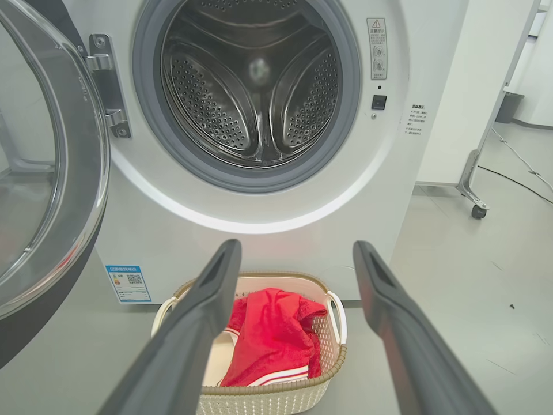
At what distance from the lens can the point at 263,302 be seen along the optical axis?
518 mm

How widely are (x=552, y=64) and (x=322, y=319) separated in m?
3.298

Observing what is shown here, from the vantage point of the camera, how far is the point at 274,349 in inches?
18.80

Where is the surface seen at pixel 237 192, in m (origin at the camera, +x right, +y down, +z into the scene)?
(-0.068, -0.026, 0.512)

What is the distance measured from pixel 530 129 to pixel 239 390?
343.7 centimetres

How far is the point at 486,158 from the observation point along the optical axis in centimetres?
166.9

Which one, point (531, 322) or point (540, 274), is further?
point (540, 274)

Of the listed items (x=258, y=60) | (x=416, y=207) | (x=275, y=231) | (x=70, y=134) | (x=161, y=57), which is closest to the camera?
(x=70, y=134)

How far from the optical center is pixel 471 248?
873 mm

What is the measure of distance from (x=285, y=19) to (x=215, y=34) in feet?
0.511

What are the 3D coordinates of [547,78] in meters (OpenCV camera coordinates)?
(2.447, -1.184, 2.298)

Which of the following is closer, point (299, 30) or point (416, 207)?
point (299, 30)

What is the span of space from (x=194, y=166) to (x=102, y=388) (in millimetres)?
416

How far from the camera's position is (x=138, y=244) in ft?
1.781

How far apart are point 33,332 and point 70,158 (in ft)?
0.643

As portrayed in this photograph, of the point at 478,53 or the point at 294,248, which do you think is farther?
the point at 478,53

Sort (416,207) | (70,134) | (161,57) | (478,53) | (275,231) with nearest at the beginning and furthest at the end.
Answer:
(70,134) < (161,57) < (275,231) < (478,53) < (416,207)

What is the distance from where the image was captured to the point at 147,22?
397 millimetres

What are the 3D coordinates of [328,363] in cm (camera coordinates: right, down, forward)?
(8.3, 25.4, 43.8)

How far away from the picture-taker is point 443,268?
784mm

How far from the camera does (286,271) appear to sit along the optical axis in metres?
0.556

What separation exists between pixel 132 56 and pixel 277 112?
0.400 meters

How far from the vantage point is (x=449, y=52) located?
1.245 ft
